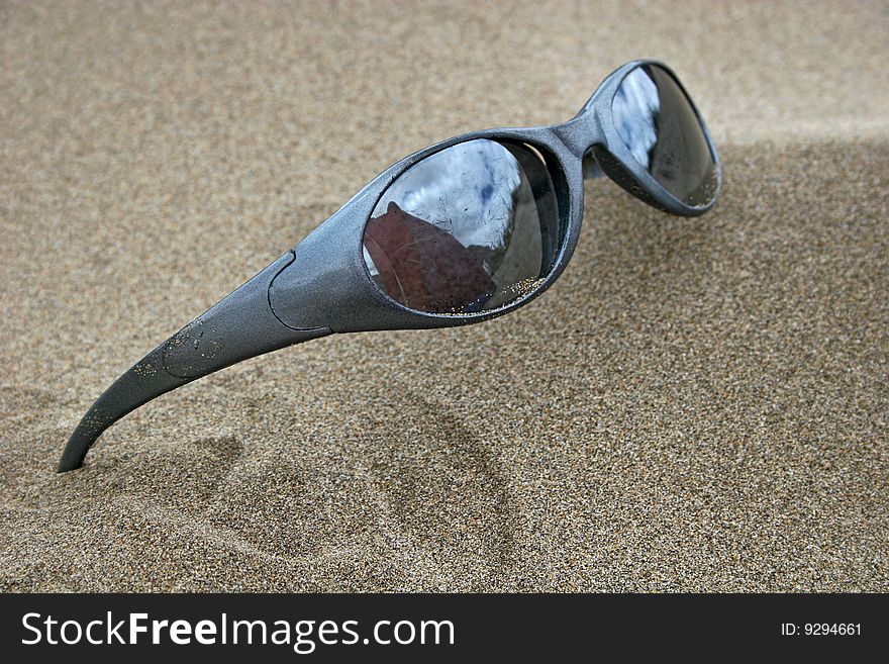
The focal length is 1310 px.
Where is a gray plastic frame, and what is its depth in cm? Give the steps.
Position in the image: (347, 282)
Opposite edges: (64, 454), (695, 110)
Apparent size = sqrt((695 - 64)^2 + (454 - 110)^2) = 719 px
Actual size: about 16.5 cm
Depth = focal length * actual size / apparent size = 1310 * 16.5 / 719 = 30.1 cm
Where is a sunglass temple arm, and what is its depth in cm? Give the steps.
Position in the image: (192, 357)
Opposite edges: (59, 464), (293, 258)
Apparent size = sqrt((293 - 59)^2 + (464 - 258)^2) = 312 px
Actual size: about 7.2 cm
Depth = focal length * actual size / apparent size = 1310 * 7.2 / 312 = 30.2 cm
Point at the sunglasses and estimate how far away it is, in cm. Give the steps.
Position in the image: (442, 238)
Opposite edges: (69, 440), (700, 116)
Apparent size = sqrt((700 - 69)^2 + (440 - 116)^2) = 709 px
Actual size: about 17.0 cm
Depth = focal length * actual size / apparent size = 1310 * 17.0 / 709 = 31.4 cm
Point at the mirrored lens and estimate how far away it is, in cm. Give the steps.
Position in the image: (465, 228)
Opposite edges: (372, 275), (552, 186)
Apparent size = sqrt((552 - 372)^2 + (275 - 186)^2) = 201 px
Actual size: about 4.8 cm
Depth = focal length * actual size / apparent size = 1310 * 4.8 / 201 = 31.3 cm
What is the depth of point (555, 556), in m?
0.308
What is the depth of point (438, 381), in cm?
35.2
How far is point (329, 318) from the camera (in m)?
0.298
